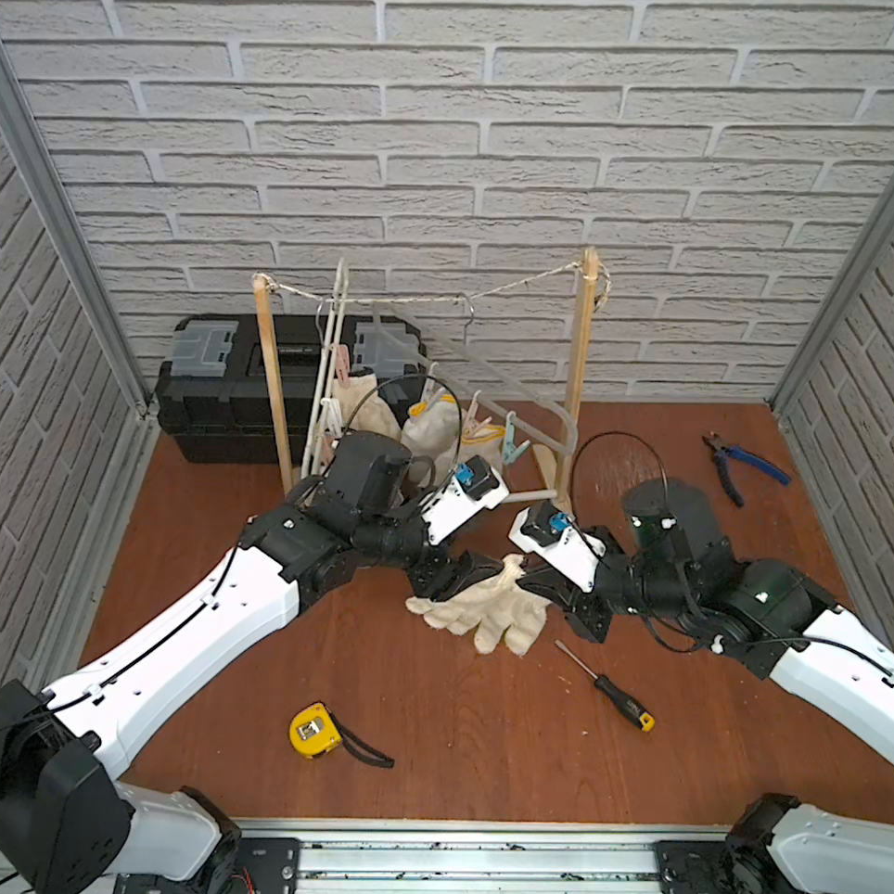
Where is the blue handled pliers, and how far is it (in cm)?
(723, 453), 114.7 cm
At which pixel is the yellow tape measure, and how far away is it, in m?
(314, 729), 0.832 m
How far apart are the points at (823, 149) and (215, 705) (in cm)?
111.0
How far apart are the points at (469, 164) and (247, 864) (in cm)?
92.4
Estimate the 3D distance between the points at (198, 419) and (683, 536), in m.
0.757
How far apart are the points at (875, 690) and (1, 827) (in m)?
0.591
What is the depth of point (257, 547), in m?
0.541
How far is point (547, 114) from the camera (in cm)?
87.8
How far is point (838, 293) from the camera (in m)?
1.061
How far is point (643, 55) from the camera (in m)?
0.823
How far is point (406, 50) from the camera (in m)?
0.819
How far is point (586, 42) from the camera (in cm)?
80.9
